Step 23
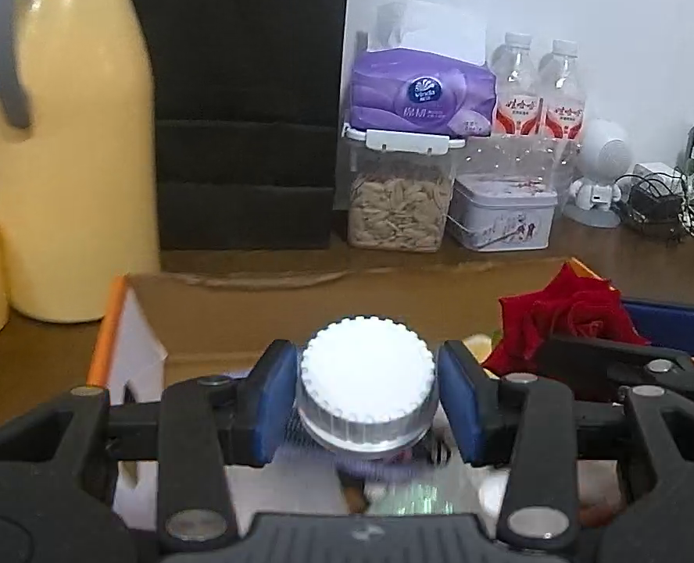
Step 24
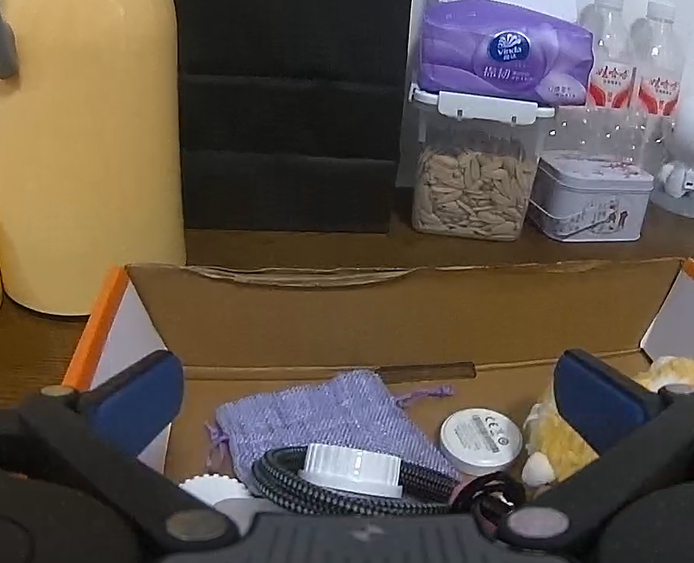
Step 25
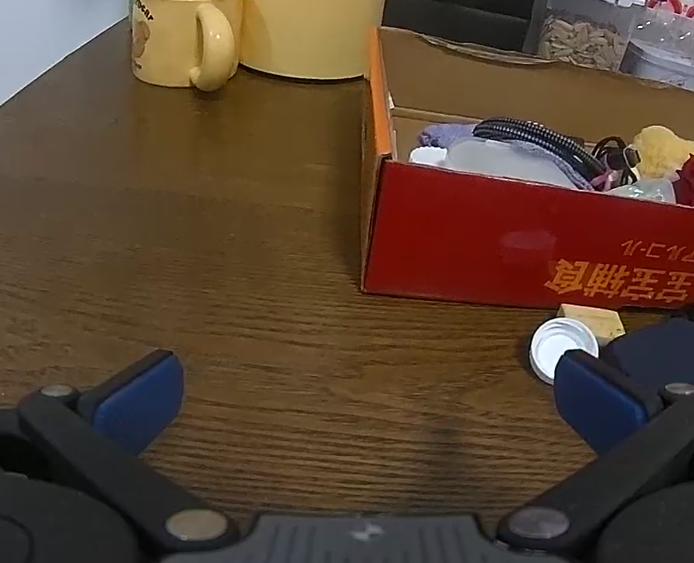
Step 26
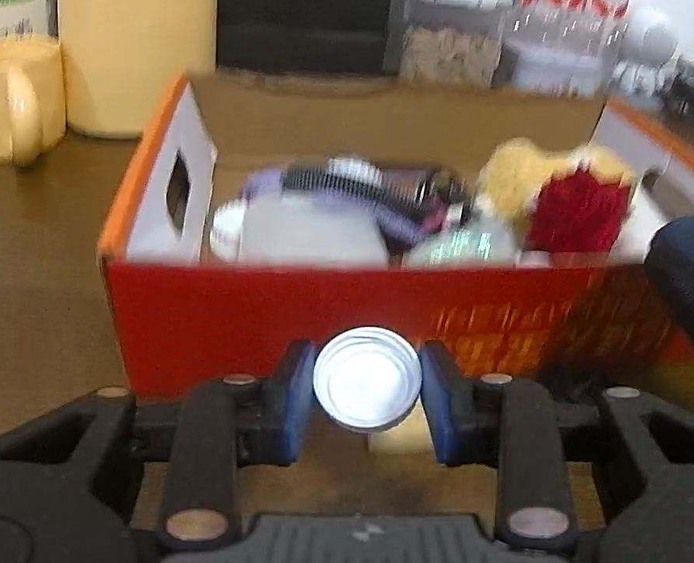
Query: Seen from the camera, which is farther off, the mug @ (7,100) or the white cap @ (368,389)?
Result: It's the mug.
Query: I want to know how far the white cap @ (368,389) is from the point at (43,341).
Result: My estimate is 185 millimetres.
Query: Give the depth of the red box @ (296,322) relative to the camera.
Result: Somewhere near 208 millimetres.
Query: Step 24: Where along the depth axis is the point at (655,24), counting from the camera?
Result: I'd say 506 millimetres.
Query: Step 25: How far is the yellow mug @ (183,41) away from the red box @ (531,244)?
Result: It's about 319 millimetres.
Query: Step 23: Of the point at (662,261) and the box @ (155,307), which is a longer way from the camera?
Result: The farther one is the point at (662,261).
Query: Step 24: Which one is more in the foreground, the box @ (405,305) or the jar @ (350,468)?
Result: The jar.
